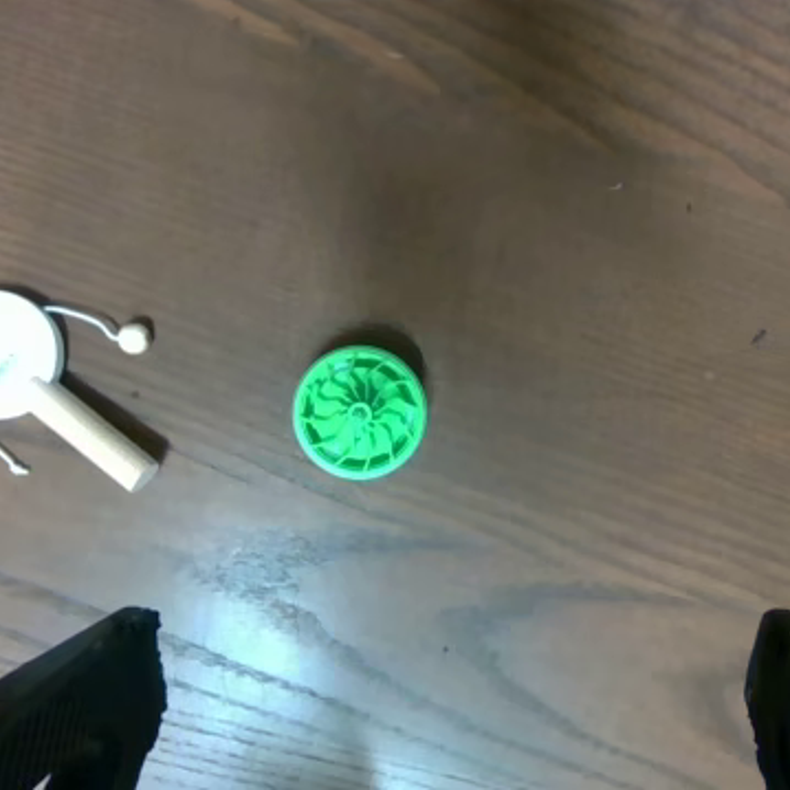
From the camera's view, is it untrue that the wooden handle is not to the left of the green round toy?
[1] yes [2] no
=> [1] yes
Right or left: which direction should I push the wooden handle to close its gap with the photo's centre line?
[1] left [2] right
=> [2] right
